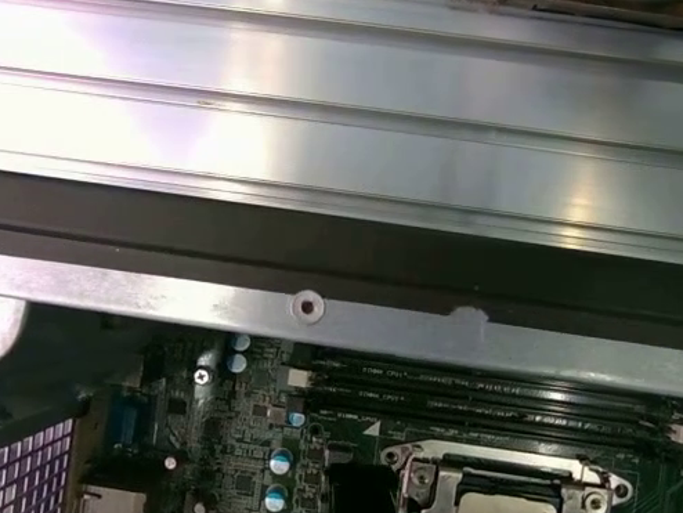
For the point at (101, 143) versus the point at (203, 321), the deeper object is the point at (101, 143).
The distance between the lens and the point at (220, 129) is 252 mm.
The nearer to the camera, of the point at (419, 181) and the point at (278, 311), is the point at (278, 311).
